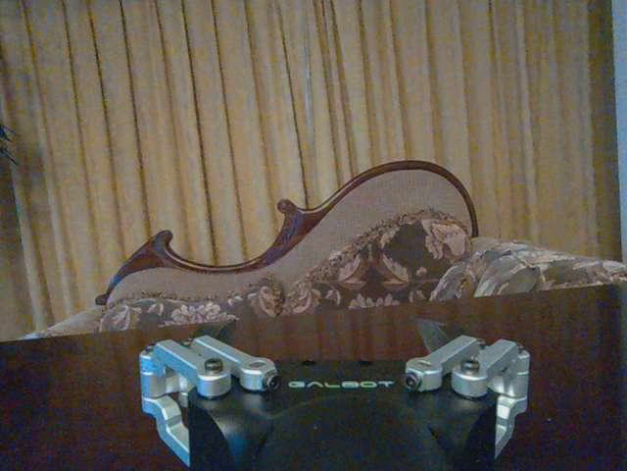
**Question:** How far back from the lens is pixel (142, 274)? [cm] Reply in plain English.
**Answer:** About 168 centimeters.

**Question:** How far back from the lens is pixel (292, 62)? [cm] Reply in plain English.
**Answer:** About 211 centimeters.

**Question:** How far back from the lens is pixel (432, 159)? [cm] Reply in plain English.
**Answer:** About 216 centimeters.

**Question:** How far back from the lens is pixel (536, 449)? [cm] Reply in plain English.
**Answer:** About 22 centimeters.

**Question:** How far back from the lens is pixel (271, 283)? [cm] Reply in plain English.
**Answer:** About 151 centimeters.

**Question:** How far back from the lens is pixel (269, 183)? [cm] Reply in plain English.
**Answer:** About 217 centimeters.

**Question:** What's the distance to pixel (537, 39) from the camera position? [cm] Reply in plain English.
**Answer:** That's 208 centimeters.

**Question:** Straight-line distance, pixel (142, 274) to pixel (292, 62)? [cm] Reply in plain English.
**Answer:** Approximately 137 centimeters.

